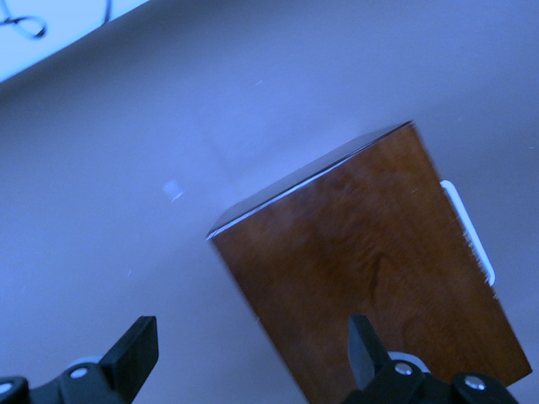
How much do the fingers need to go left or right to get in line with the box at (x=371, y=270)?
right: 12.3 cm
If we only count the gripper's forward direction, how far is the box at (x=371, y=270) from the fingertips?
20.4 cm
